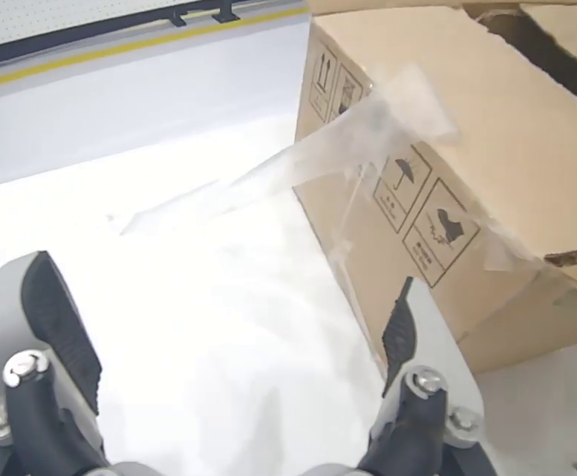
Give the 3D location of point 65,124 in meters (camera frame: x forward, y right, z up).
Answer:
(1.429, -0.965, 0.506)

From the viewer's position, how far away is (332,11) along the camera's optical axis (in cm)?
27.0

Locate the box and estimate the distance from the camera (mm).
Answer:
[488, 130], 192 mm

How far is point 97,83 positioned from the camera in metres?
1.651

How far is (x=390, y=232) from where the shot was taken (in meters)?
0.227

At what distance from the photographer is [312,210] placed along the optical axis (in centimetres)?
34.6

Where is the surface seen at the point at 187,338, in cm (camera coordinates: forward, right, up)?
(26.8, -7.9, -8.0)

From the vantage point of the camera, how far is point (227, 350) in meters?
0.266

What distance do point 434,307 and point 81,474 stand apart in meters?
0.104

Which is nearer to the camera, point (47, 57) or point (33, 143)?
point (33, 143)

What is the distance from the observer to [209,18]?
2.159 metres

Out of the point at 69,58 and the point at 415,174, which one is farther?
the point at 69,58

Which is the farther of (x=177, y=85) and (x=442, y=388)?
(x=177, y=85)

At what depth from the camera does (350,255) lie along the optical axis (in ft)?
0.940

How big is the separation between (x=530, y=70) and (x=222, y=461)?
31.5 centimetres

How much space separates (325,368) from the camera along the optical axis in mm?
267

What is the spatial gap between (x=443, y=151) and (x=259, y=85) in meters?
1.697

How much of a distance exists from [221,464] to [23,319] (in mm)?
193
